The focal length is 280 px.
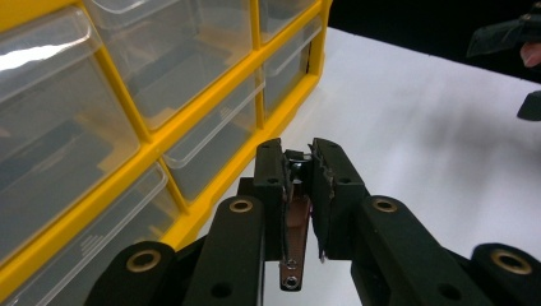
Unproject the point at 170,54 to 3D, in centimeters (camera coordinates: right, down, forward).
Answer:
(-5.7, -5.7, 15.9)

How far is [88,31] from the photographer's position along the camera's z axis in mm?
110

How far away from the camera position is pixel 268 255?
3.33 inches

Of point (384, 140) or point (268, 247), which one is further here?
point (384, 140)

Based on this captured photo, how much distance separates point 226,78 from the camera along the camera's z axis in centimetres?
21.2

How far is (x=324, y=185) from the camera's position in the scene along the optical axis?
0.086 m

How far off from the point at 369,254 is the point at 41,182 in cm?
14.0

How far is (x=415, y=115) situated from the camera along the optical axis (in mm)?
353

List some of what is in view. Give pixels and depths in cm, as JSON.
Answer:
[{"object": "organizer", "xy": [190, 137], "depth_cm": 19.5}]

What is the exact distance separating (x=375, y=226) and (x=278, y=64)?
21.8 cm

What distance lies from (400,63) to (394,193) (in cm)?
24.3

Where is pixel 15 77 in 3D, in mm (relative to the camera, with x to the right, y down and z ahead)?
(-86, -26, 93)

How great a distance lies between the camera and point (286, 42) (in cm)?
26.1

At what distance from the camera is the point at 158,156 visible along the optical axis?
0.175 m

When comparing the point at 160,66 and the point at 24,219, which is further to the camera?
the point at 160,66

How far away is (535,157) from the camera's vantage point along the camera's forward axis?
309 mm

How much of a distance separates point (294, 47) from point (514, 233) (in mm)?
271

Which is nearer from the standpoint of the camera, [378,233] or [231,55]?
[378,233]
